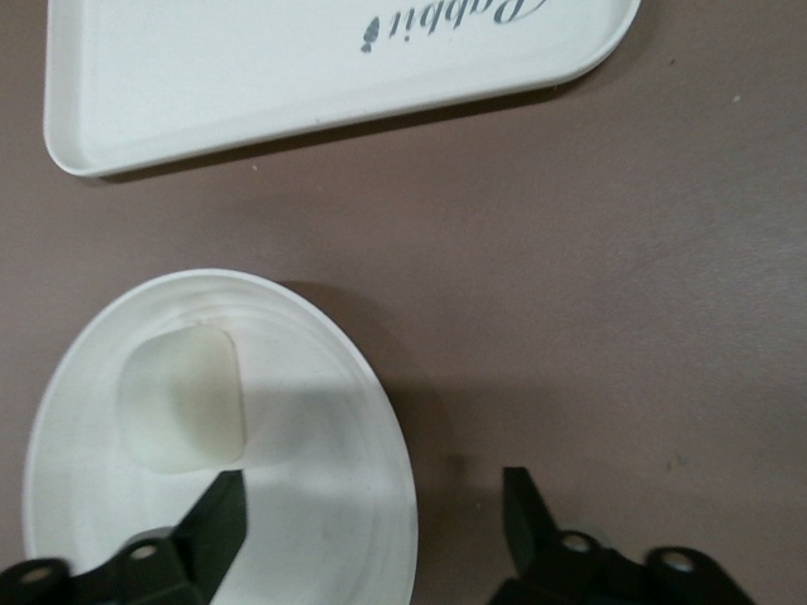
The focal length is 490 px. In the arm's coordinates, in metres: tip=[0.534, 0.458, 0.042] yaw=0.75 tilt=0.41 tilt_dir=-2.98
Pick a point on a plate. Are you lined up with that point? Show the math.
Plate: at (332, 538)
Going straight down, the gripper lands at: (400, 466)
Gap right in the image ≈ -0.030 m
Gap up in the image ≈ -0.031 m
Image right, in the arm's axes = (cos(yaw), sin(yaw)) = (cos(0.75), sin(0.75)) = (0.732, 0.682)
Image up, in the arm's axes = (-sin(yaw), cos(yaw)) = (-0.682, 0.732)
Move = gap right · image right + gap up · image up = -0.030 · (0.732, 0.682) + (-0.031) · (-0.682, 0.732) = (-0.001, -0.043) m
New position = tip + move = (0.534, 0.458) + (-0.001, -0.043) = (0.533, 0.415) m
Distance to move = √((-0.001)² + (-0.043)²) = 0.043 m
Lined up (within 0.02 m)? 0.043 ≥ 0.02, so no
